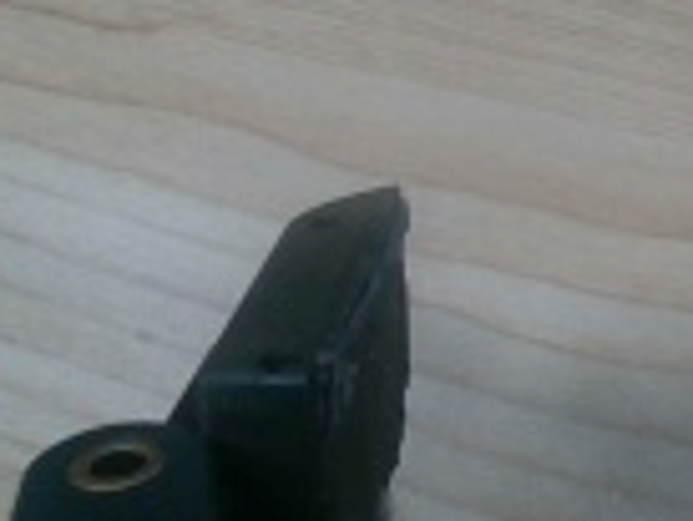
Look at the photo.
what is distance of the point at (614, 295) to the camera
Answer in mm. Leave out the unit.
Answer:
146
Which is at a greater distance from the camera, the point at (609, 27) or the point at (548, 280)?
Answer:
point at (609, 27)
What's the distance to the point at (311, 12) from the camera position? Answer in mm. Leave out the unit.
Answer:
182
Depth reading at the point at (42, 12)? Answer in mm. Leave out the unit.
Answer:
187
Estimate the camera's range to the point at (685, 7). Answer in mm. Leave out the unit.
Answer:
177
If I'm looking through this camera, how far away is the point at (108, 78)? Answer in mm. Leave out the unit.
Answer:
177
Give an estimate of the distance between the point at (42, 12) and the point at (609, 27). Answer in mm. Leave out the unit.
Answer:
92
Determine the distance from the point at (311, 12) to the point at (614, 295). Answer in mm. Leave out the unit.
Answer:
71
